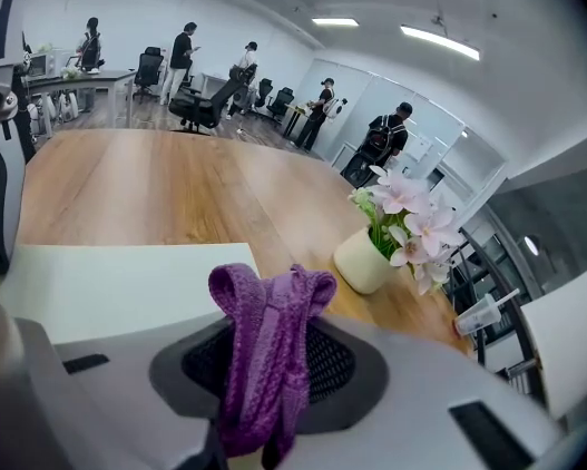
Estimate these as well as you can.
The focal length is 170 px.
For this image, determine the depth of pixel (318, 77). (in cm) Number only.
362
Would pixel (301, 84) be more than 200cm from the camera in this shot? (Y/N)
Y
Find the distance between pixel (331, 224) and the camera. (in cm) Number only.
39
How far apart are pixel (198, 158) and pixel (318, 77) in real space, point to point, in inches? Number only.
214
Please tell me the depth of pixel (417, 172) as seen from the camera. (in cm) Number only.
288
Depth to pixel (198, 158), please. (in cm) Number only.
31
